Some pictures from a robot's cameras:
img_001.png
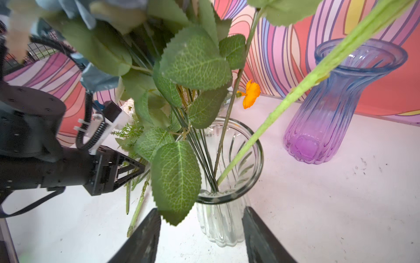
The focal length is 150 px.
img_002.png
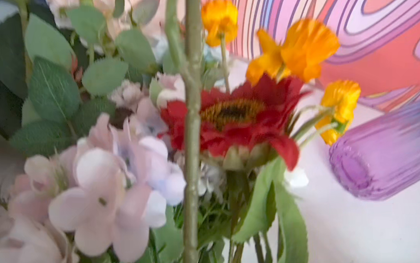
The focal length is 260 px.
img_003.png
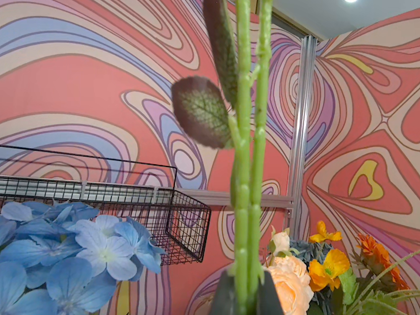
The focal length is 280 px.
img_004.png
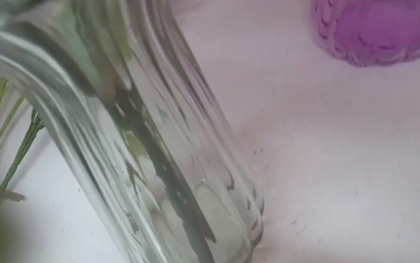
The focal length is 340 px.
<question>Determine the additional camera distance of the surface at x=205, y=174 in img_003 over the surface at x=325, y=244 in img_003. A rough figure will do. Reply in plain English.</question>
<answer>Approximately 256 millimeters.</answer>
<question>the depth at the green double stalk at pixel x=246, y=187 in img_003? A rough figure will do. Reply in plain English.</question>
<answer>That's 81 millimeters.</answer>
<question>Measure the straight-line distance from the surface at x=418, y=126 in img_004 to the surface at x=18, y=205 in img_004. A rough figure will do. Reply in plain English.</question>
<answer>Best guess: 339 millimeters.</answer>
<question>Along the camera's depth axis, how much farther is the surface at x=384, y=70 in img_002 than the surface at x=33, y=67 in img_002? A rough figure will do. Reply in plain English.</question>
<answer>Roughly 389 millimeters.</answer>
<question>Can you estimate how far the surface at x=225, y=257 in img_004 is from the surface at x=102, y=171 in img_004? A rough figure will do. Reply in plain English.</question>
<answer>approx 98 millimeters</answer>
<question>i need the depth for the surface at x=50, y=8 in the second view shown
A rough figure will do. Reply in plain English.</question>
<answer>It's 219 millimeters away.</answer>
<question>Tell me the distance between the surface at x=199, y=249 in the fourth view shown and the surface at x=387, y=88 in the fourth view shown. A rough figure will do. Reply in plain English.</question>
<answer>It's about 191 millimeters.</answer>
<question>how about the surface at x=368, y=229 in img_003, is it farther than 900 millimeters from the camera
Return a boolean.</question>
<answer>False</answer>
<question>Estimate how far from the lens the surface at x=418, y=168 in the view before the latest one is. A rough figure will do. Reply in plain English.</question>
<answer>Approximately 578 millimeters.</answer>
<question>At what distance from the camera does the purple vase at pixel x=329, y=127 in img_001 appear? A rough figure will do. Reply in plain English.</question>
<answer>Maybe 267 millimeters.</answer>
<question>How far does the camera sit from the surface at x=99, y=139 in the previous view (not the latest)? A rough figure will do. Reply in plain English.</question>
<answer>Looks like 590 millimeters.</answer>
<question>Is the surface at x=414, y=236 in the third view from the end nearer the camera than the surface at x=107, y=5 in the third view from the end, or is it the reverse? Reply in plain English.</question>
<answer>The surface at x=107, y=5 in the third view from the end is closest.</answer>
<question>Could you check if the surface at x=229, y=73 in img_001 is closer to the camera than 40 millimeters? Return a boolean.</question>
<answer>False</answer>
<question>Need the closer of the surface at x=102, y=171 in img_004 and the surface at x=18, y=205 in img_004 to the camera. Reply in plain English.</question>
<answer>Going with the surface at x=102, y=171 in img_004.</answer>
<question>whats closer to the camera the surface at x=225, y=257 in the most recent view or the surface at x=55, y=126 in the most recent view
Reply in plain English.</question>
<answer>The surface at x=55, y=126 in the most recent view is closer.</answer>
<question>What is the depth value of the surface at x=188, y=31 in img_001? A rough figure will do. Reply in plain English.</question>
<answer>The depth is 87 millimeters.</answer>
